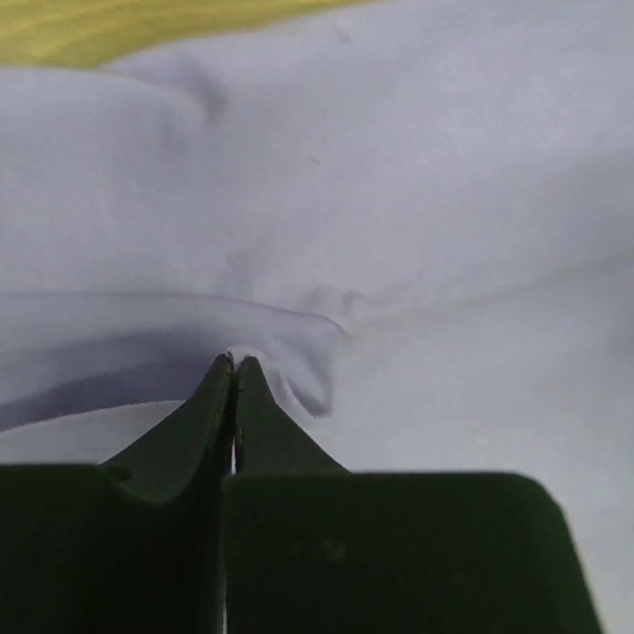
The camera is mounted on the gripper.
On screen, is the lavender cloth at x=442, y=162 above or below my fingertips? Above.
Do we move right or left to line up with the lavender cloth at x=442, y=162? Right.
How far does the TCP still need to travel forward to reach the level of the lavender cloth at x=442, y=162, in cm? 8.1 cm.
